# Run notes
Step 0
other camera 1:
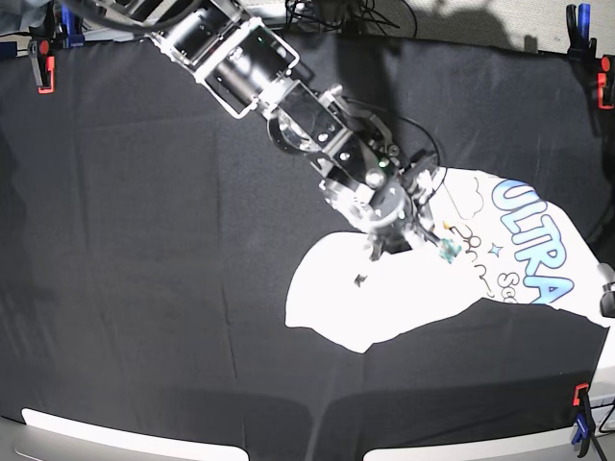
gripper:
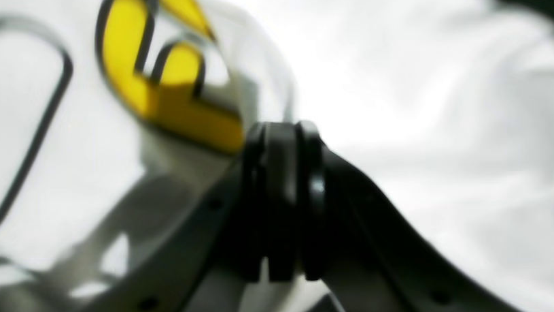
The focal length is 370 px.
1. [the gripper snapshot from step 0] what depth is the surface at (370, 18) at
around 18.9 centimeters
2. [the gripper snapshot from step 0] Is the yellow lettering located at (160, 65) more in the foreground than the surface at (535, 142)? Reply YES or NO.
YES
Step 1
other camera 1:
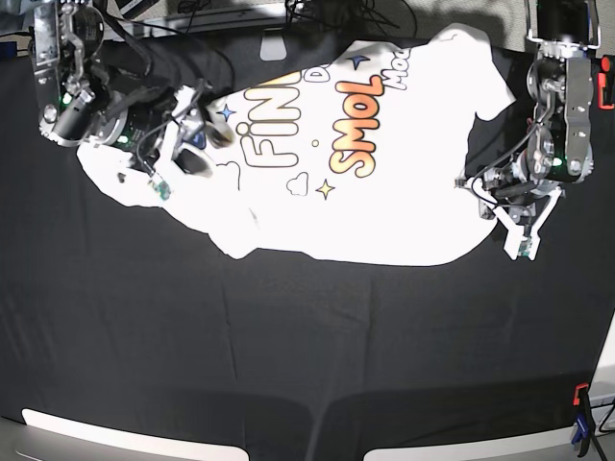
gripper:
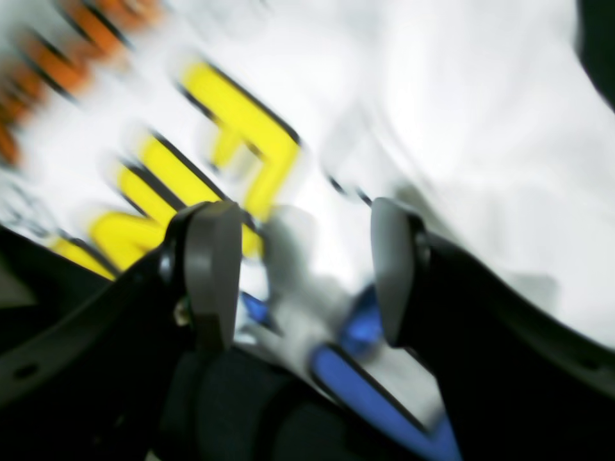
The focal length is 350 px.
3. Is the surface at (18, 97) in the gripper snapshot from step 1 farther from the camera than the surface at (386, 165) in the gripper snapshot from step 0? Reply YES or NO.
YES
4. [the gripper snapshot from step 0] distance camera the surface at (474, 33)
around 21.7 centimeters
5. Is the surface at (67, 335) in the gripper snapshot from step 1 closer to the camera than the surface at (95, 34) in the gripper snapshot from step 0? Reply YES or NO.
YES
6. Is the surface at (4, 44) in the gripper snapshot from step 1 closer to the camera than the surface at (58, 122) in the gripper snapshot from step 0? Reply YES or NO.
NO
